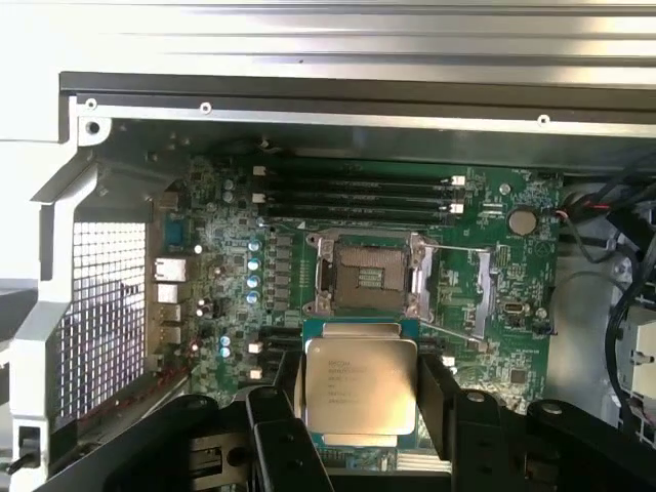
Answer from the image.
- How far from the camera would you say pixel [210, 103] is? [cm]
- 16.8 cm
- How far from the camera would you say pixel [44, 247] is? [cm]
- 19.3 cm
- How far from the camera would you say pixel [193, 297] is? [cm]
- 33.1 cm
- How far from the camera would you say pixel [296, 172] is? [cm]
- 31.7 cm
- How far from the camera would you say pixel [609, 367] is? [cm]
- 30.1 cm
